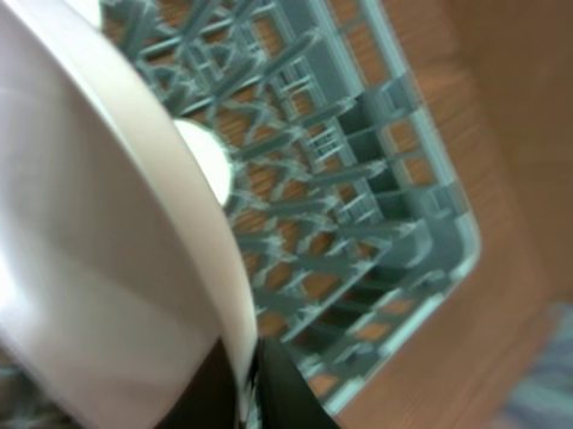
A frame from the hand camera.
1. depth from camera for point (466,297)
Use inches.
That's 19.3 in.
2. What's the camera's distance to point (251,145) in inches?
It's 12.9 in away.
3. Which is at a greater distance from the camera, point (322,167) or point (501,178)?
I'd go with point (501,178).
